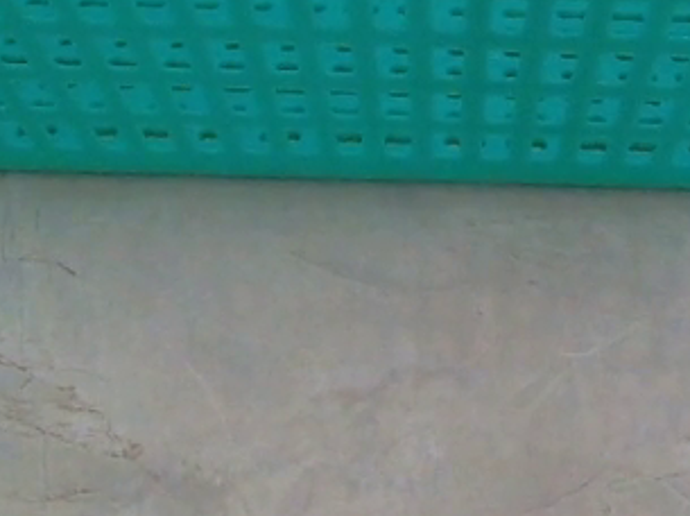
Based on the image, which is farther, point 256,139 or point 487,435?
point 256,139

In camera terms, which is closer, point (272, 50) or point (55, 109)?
point (272, 50)

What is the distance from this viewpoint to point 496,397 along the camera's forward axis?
174 mm

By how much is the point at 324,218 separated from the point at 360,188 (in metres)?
0.012

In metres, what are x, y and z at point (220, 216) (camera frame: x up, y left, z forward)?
(0.010, 0.028, 0.211)

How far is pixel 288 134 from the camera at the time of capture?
0.634 ft

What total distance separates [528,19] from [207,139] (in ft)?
0.266

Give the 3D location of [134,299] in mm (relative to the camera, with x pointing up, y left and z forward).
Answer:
(-9, 44, 197)

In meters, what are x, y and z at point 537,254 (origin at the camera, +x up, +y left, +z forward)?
(0.001, -0.043, 0.197)

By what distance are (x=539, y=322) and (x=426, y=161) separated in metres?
0.044

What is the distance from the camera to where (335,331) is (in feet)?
0.615

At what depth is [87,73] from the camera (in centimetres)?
17.8

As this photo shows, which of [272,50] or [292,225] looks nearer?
[272,50]

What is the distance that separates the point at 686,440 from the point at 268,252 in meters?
0.098

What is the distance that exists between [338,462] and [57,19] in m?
0.093

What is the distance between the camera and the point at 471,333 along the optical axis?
0.184 meters

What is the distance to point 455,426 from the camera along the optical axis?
17.0 centimetres

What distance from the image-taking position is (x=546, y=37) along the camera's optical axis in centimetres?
15.4

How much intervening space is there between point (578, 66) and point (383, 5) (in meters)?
0.037

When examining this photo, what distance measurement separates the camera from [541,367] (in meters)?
0.177

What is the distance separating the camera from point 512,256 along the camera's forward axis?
7.74 inches
